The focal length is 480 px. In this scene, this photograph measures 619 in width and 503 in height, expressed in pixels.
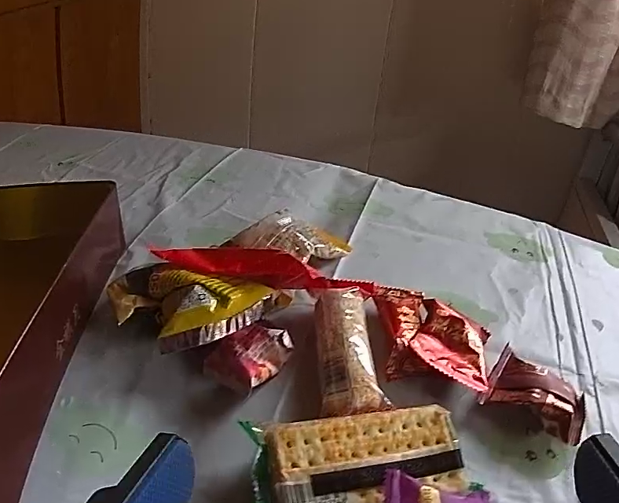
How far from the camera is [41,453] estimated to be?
0.208m

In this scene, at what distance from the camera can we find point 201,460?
0.715ft

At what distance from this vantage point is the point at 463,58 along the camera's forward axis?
3.842ft

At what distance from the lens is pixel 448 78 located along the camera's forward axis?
3.982ft

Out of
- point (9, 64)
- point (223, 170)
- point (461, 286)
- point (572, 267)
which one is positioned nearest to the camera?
point (461, 286)

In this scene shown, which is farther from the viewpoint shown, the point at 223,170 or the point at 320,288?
the point at 223,170

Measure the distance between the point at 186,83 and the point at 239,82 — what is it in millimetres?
190

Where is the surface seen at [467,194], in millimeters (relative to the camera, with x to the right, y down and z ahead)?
(460, -173, 1361)

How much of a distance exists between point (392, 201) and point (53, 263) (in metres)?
0.310

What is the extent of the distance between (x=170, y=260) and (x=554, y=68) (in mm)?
974

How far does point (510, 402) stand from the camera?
9.39 inches

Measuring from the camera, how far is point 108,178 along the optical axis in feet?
1.552

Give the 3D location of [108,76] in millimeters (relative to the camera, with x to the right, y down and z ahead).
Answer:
(-626, -537, 1326)

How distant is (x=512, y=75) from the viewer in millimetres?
1147

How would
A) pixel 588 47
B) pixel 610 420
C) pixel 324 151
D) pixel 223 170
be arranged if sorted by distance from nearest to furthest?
pixel 610 420 < pixel 223 170 < pixel 588 47 < pixel 324 151

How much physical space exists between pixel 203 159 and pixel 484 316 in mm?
341

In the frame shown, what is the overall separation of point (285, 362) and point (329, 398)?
0.049 meters

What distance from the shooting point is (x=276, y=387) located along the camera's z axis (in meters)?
0.261

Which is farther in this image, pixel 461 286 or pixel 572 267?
pixel 572 267

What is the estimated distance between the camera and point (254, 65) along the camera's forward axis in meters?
1.368

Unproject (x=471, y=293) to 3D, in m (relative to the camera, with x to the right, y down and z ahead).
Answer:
(0.122, 0.031, 0.348)

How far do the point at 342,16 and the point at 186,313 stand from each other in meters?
1.185

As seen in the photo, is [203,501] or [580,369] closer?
[203,501]
